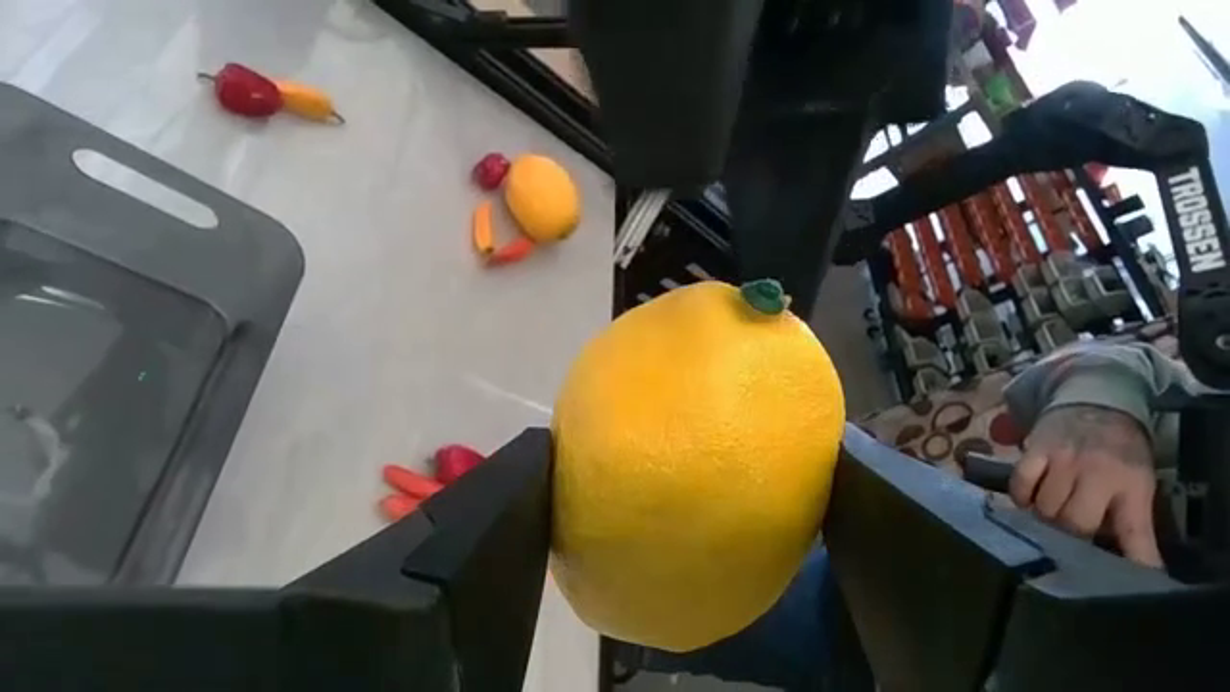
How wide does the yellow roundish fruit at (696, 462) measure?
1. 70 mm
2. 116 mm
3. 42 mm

3

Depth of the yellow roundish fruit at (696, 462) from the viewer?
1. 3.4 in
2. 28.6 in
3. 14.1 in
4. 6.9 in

1

